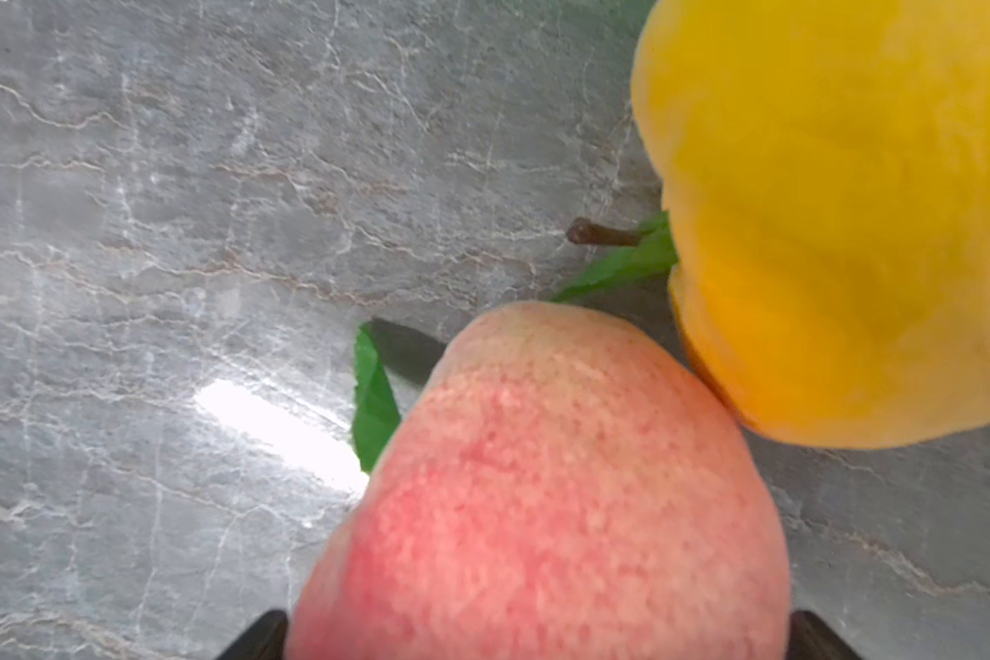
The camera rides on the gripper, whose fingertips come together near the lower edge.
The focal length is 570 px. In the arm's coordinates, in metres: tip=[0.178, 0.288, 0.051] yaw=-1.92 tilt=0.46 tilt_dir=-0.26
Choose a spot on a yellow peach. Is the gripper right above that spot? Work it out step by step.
Yellow peach: at (928, 149)
Going straight down, the gripper lands at: (538, 546)
Offset right in the picture ≈ 0.045 m
Offset up in the picture ≈ 0.070 m
Picture right, in the arm's axes = (cos(yaw), sin(yaw)) = (cos(-1.92), sin(-1.92)) = (-0.342, -0.940)
Picture up, in the arm's axes = (-sin(yaw), cos(yaw)) = (0.940, -0.342)
Move = offset right × picture right + offset up × picture up = 0.045 × (-0.342, -0.940) + 0.070 × (0.940, -0.342) = (0.050, -0.066) m
Target = tip + move = (0.178, 0.288) + (0.050, -0.066) = (0.228, 0.222) m
Distance to move = √(0.050² + (-0.066)²) = 0.083 m
Lined up (within 0.02 m)? 0.083 ≥ 0.02, so no
